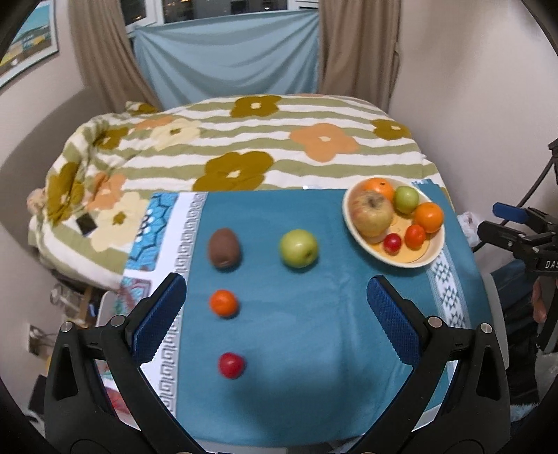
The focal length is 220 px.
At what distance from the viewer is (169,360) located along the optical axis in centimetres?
21.6

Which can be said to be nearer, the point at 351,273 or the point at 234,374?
the point at 234,374

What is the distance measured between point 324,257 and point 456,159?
94.2 cm

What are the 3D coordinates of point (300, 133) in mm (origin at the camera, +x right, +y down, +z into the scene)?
(99, -343, 877)

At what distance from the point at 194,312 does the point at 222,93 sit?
60.07 inches

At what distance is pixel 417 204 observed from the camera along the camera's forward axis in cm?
33.2

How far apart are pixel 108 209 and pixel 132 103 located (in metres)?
1.10

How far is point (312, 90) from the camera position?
1.41 m

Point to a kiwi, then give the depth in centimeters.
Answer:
[224, 247], 29.7 centimeters

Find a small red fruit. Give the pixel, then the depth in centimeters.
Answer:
(231, 365), 20.2 centimeters

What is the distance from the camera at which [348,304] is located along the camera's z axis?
0.27 m

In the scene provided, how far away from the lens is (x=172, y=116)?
102.4 cm

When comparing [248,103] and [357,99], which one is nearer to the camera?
[248,103]

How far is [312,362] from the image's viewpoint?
0.22 meters

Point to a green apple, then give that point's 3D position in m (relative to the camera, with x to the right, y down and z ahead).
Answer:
(299, 248), at (0.029, 0.046, 0.282)

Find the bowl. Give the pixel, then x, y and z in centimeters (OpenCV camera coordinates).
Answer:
[438,244], at (27.4, 5.3, 28.8)

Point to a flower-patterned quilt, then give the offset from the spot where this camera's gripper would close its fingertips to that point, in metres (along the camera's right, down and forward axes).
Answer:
(244, 154), offset (-0.126, -0.261, 0.661)

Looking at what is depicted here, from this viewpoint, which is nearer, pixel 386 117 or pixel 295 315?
pixel 295 315

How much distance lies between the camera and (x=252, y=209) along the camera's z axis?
388 millimetres

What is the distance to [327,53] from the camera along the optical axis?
42.84 inches

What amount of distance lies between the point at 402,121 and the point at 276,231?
1280 millimetres

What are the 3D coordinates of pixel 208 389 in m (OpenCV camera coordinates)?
(-0.088, 0.225, 0.195)
